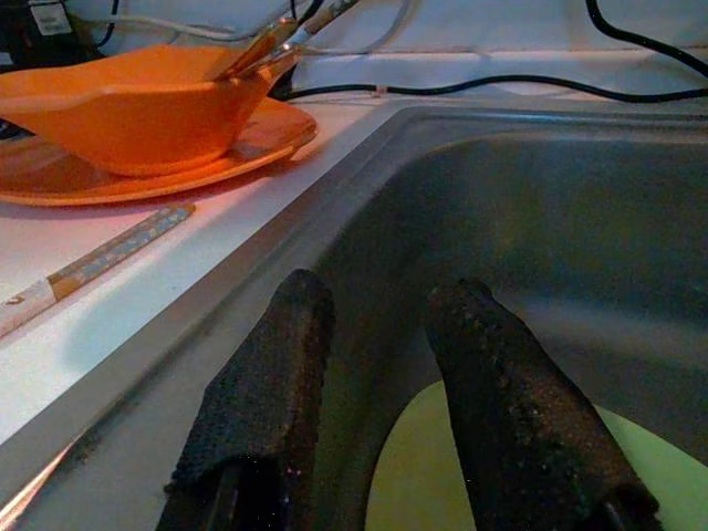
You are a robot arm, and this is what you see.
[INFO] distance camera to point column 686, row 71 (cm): 34.8
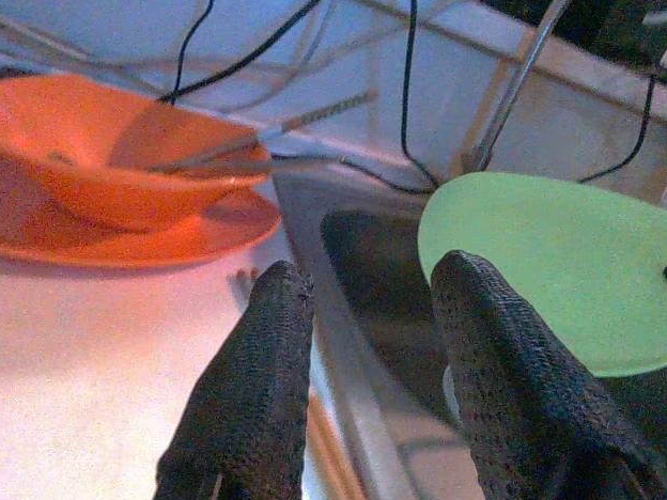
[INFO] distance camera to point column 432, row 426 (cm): 22.1
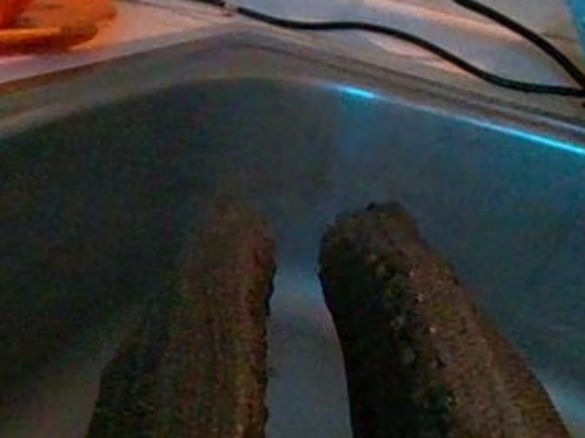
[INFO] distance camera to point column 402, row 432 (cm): 6.7
